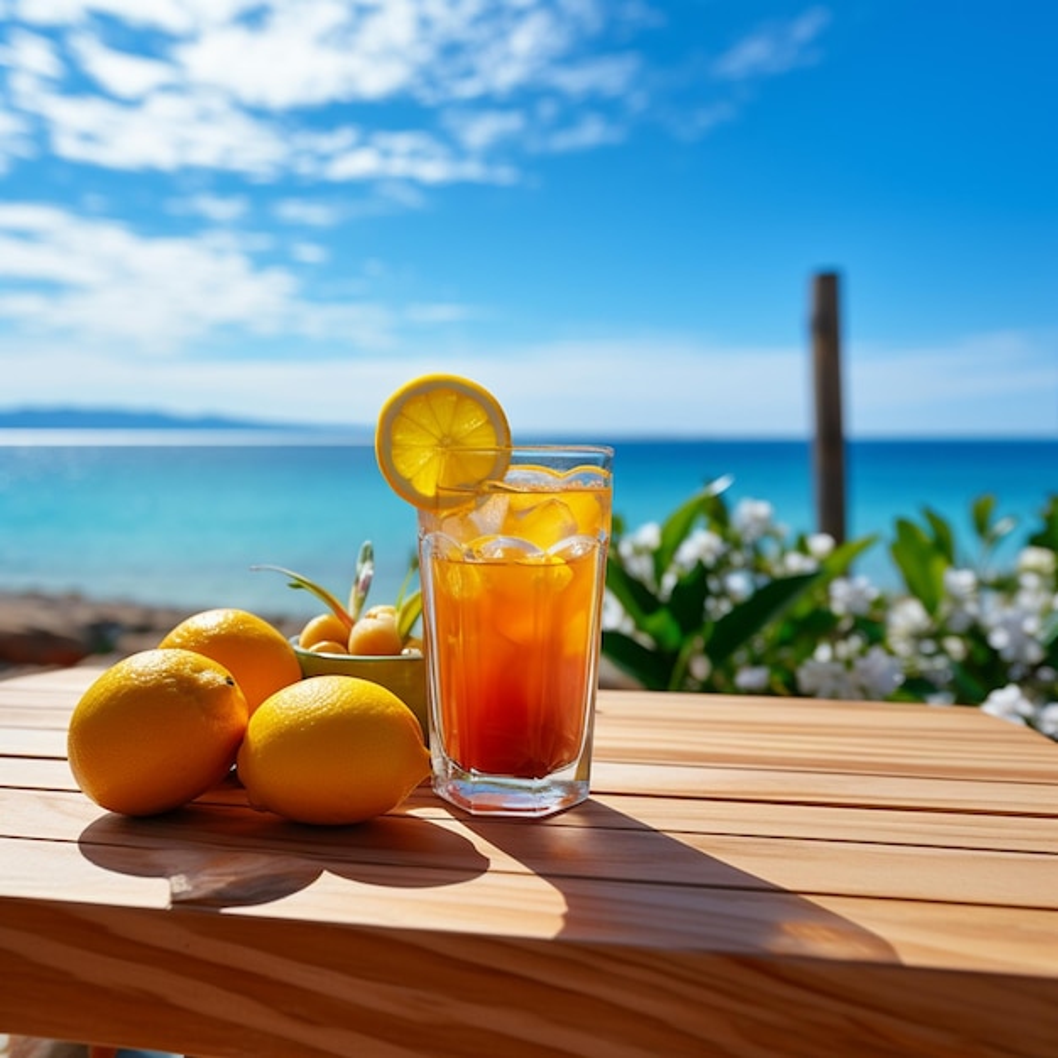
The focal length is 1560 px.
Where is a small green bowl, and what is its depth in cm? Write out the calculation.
Pixel: (376, 671)
Edges: (291, 644), (425, 690)
Span in pixels = √((425 - 291)² + (690 - 644)²) = 142 px
Actual span ≈ 6.3 cm
Depth = focal length · actual span / span in pixels = 1560 · 6.3 / 142 = 69.2 cm
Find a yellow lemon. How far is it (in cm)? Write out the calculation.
Pixel: (332, 751)
Edges: (239, 759), (421, 744)
Span in pixels = √((421 - 239)² + (759 - 744)²) = 183 px
Actual span ≈ 7.0 cm
Depth = focal length · actual span / span in pixels = 1560 · 7.0 / 183 = 59.7 cm
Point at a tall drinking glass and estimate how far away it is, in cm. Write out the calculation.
Pixel: (514, 624)
Edges: (504, 813), (528, 448)
Span in pixels = √((528 - 504)² + (813 - 448)²) = 366 px
Actual span ≈ 14.8 cm
Depth = focal length · actual span / span in pixels = 1560 · 14.8 / 366 = 63.1 cm
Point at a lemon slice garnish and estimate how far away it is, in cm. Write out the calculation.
Pixel: (440, 438)
Edges: (382, 474), (499, 403)
Span in pixels = √((499 - 382)² + (474 - 403)²) = 137 px
Actual span ≈ 5.6 cm
Depth = focal length · actual span / span in pixels = 1560 · 5.6 / 137 = 63.8 cm
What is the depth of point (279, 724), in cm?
60.0
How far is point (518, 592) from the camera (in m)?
0.624
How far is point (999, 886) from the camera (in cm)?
56.0
